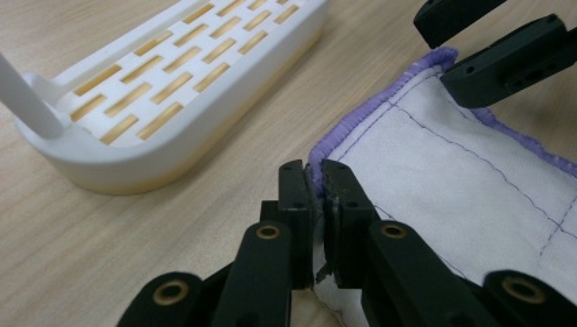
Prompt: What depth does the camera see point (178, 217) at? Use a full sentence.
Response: From the look of it, point (178, 217) is 11.0 cm from the camera.

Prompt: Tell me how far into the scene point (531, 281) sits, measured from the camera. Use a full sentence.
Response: The camera is separated from point (531, 281) by 5.3 cm.

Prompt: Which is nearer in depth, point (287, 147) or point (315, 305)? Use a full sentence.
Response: Between point (287, 147) and point (315, 305), the one that comes first in depth is point (315, 305).

